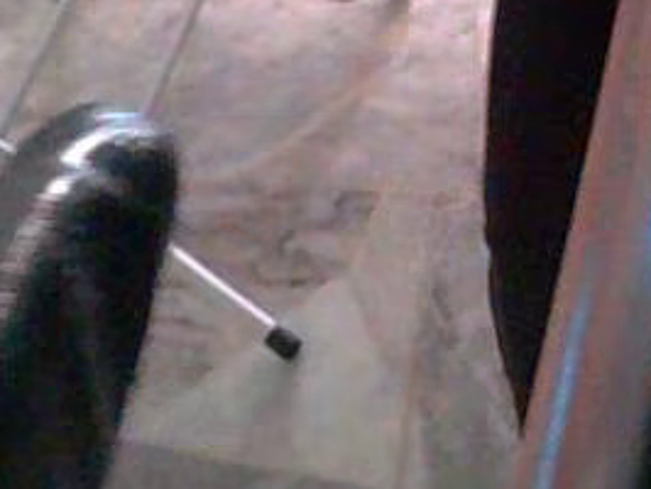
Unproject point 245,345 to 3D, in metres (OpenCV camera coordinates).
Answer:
(-0.083, 0.103, 1.065)

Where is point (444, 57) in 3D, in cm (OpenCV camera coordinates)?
(13.7, -21.8, 113.7)

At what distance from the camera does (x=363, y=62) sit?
119.1 cm

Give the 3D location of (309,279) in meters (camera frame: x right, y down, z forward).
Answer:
(-0.017, 0.035, 1.069)

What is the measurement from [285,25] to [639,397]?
121.6cm

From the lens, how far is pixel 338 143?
1144 millimetres

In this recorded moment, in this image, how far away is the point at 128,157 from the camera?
3.42 inches

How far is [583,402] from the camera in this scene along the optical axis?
0.113 m

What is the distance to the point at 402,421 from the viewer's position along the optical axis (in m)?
0.950

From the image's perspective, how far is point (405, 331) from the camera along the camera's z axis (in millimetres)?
990

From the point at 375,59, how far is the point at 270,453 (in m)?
0.475

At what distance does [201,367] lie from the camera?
3.533 ft

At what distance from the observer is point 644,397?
0.110m

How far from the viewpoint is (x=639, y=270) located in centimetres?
10.7
